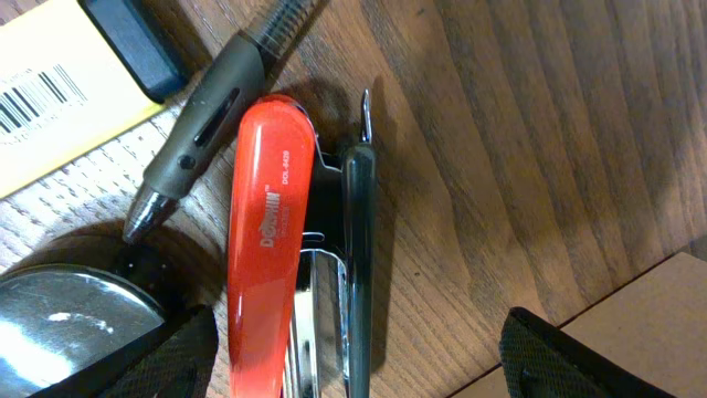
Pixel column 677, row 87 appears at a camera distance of 109 millimeters.
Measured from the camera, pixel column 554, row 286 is 127 millimeters away.
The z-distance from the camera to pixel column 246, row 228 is 77 millimeters.
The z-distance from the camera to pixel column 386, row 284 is 114 millimeters.
